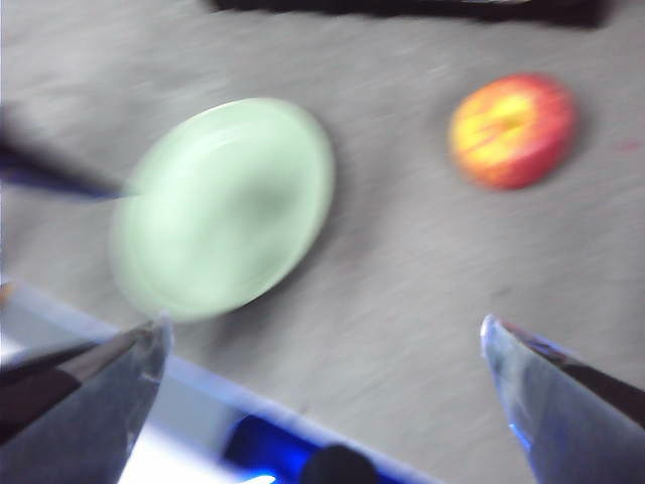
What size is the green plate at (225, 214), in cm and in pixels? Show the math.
Actual span ~ 23.6 cm
Edges: (130, 299), (312, 118)
Apparent span = sqrt((312 - 130)**2 + (299 - 118)**2) = 257 px
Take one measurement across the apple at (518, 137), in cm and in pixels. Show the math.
Actual span ~ 6.9 cm
Edges: (489, 83), (540, 177)
Apparent span = sqrt((540 - 489)**2 + (177 - 83)**2) = 107 px
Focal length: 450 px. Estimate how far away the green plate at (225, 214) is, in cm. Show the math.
Distance from the camera = focal length * actual span / apparent span = 450 * 23.6 / 257 = 41.3 cm
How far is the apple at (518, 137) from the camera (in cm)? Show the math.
Distance from the camera = focal length * actual span / apparent span = 450 * 6.9 / 107 = 29.0 cm
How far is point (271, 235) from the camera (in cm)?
39.0
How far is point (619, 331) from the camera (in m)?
0.28
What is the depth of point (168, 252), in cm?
42.1
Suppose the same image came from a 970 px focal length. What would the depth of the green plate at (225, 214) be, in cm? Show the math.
Distance from the camera = focal length * actual span / apparent span = 970 * 23.6 / 257 = 89.1 cm
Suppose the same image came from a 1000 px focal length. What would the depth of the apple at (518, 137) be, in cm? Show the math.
Distance from the camera = focal length * actual span / apparent span = 1000 * 6.9 / 107 = 64.5 cm
